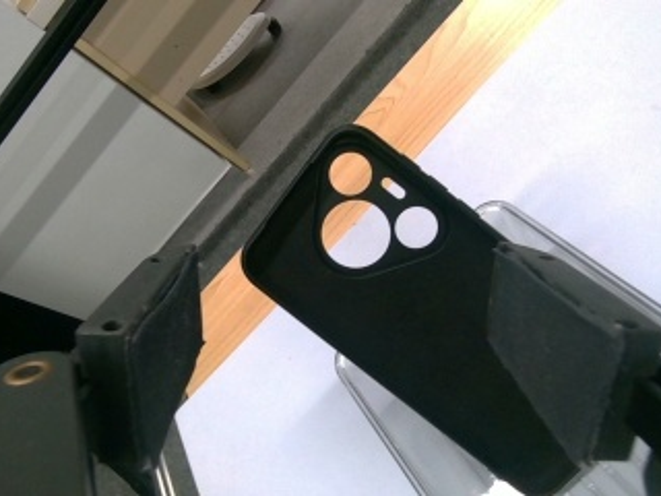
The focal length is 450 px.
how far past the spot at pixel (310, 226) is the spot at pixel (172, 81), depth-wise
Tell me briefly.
by 101 centimeters
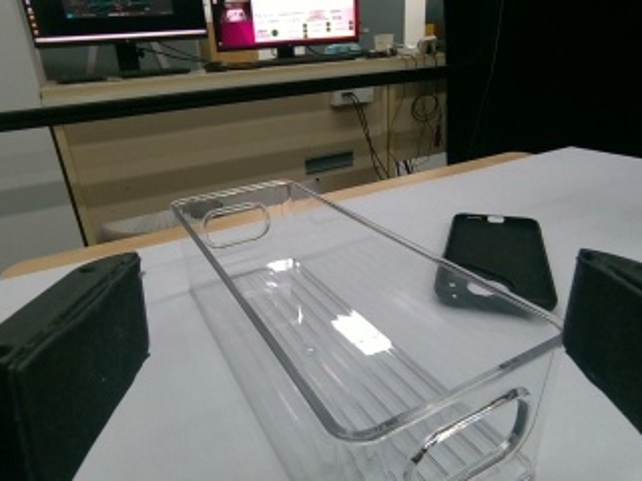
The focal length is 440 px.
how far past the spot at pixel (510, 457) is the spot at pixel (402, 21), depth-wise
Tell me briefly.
by 270 centimeters
